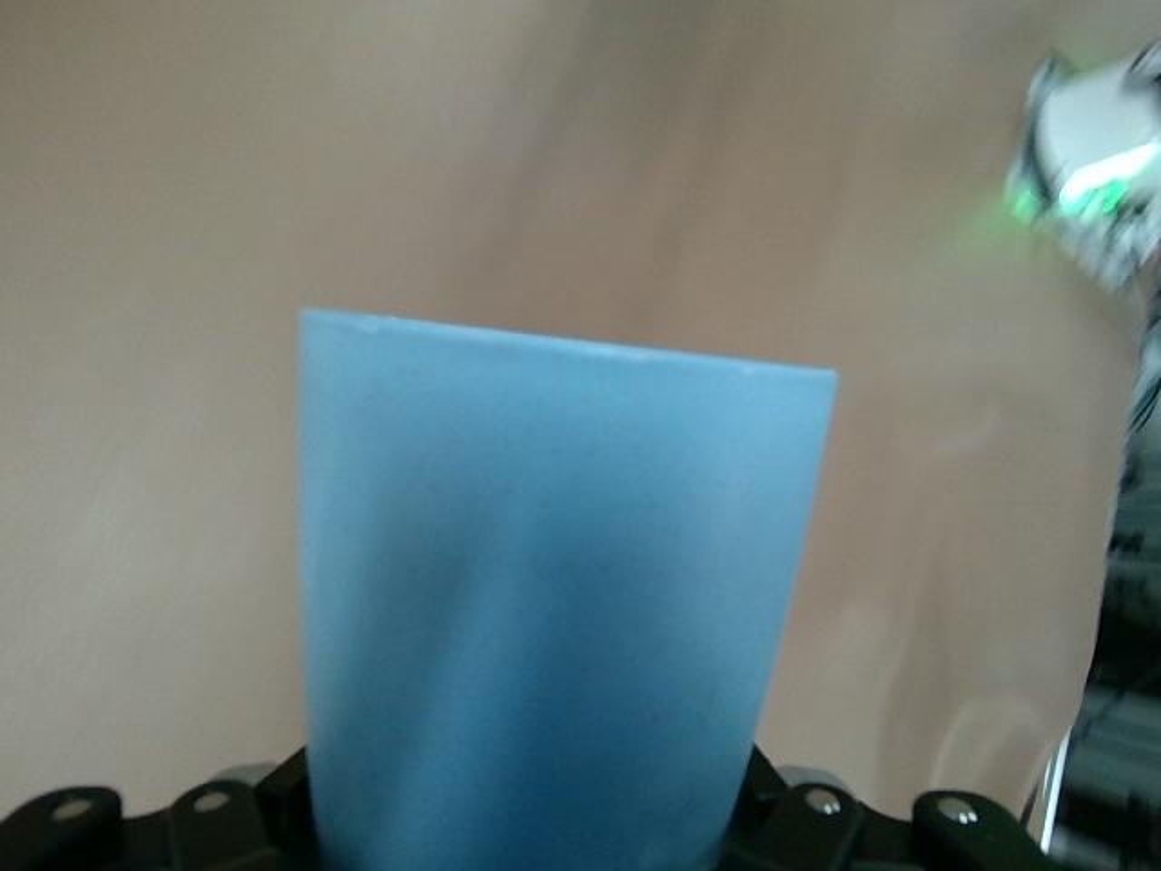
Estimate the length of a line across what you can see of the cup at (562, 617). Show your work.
Physical size ≈ 6.3 cm
Edge pixels: (302, 586), (778, 643)
Size in pixels = √((778 - 302)² + (643 - 586)²) = 479 px
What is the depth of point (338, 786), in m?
0.095
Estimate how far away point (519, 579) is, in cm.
7.8
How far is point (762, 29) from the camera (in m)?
0.631
